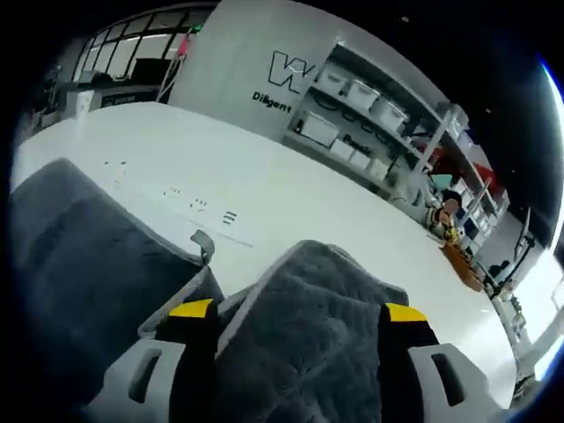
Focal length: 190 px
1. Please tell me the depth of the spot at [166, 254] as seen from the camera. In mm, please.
roughly 130 mm
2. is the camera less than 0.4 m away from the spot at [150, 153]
yes
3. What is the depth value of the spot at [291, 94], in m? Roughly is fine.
roughly 1.96 m
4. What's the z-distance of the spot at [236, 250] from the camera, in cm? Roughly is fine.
roughly 19 cm
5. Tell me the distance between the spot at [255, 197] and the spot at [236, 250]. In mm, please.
roughly 123 mm
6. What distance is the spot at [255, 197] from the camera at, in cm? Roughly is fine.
roughly 29 cm
